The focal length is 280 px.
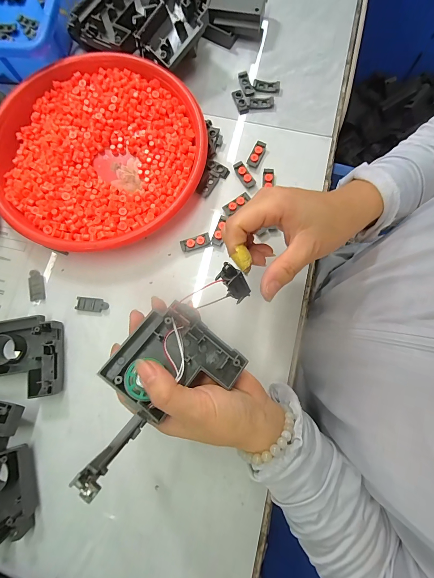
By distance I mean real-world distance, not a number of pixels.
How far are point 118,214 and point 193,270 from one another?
0.106 m

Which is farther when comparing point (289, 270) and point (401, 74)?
point (401, 74)

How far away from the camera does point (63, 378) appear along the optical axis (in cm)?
29.9

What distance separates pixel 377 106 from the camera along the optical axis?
0.712 metres

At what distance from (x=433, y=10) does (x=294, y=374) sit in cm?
81.7

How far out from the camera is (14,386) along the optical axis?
0.305 meters

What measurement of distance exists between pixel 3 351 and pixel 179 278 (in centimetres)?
20.8

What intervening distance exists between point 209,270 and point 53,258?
0.185 m

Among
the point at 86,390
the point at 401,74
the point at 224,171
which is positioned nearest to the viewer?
the point at 86,390

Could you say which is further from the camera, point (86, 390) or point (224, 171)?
point (224, 171)

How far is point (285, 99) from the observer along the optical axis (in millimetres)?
361

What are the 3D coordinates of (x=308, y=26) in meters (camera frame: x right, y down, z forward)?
(0.130, -0.374, 0.390)

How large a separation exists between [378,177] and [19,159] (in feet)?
1.325

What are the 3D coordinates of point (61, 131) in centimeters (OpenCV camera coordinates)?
(-19.5, -19.8, 34.9)

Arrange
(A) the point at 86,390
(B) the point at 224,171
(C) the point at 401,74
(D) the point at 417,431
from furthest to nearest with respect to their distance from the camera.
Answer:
(C) the point at 401,74 → (B) the point at 224,171 → (A) the point at 86,390 → (D) the point at 417,431

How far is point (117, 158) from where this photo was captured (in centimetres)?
34.6

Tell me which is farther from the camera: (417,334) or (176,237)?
(176,237)

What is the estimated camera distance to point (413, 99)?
2.224 feet

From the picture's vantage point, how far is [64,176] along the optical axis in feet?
1.091

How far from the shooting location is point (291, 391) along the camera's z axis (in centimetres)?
26.0

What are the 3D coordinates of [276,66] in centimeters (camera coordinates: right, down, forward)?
(8.1, -30.1, 37.1)

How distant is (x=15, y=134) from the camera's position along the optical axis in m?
0.347

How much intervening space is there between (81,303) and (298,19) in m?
0.490
